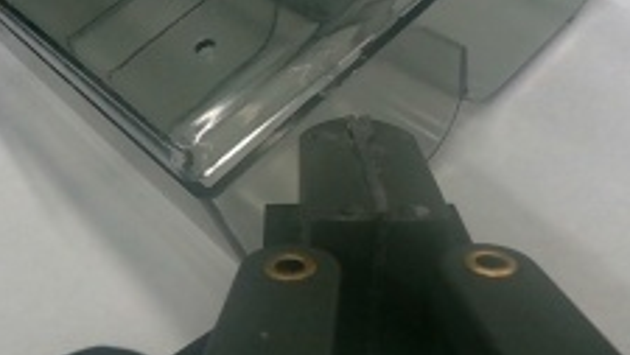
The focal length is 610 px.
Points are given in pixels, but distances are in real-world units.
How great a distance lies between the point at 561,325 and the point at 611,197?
7.2cm

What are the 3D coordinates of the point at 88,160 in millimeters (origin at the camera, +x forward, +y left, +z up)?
(158, 59, 4)

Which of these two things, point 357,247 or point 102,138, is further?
point 102,138

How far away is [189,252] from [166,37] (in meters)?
0.069

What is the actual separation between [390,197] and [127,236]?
0.081m

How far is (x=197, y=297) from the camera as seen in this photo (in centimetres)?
12.7

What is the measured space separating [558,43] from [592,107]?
0.071ft

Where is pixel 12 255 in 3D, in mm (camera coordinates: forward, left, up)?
(146, 73, -19)

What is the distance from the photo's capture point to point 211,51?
168 millimetres

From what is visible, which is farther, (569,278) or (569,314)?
(569,278)

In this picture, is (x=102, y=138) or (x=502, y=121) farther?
(x=102, y=138)

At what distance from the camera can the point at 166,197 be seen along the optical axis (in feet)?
0.476

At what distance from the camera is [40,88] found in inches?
7.09

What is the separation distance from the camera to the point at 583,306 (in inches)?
4.41

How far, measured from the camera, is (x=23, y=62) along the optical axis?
0.189 meters

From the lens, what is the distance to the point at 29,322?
0.134m

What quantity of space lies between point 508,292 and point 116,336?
0.090 meters

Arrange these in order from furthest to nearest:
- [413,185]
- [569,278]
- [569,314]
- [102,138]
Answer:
[102,138] > [569,278] > [413,185] > [569,314]

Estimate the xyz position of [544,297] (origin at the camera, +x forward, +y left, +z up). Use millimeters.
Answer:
(66, -25, -13)

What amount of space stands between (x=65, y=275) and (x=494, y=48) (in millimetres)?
109

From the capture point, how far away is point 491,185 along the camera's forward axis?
0.130 meters

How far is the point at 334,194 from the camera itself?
83 mm

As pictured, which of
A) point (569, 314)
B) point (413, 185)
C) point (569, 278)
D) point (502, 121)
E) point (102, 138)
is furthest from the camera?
point (102, 138)
